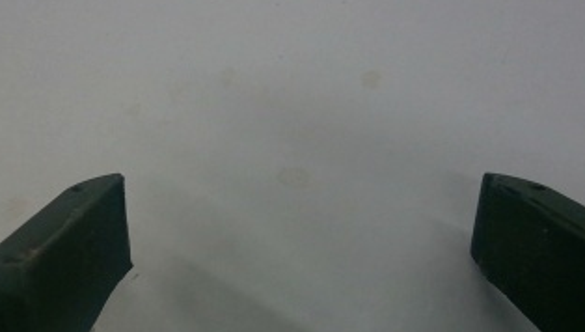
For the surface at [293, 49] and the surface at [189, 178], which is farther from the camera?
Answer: The surface at [293, 49].
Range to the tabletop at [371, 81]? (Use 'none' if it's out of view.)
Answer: 132 millimeters.
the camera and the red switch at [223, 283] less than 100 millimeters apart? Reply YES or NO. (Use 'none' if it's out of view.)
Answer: none
